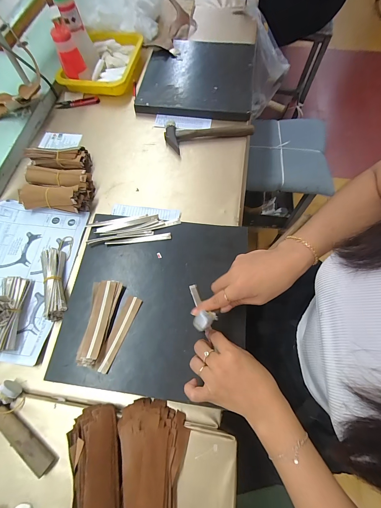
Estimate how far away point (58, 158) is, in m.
0.504
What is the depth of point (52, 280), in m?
0.407
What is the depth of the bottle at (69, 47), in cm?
59.3
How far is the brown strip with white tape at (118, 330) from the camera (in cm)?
38.5
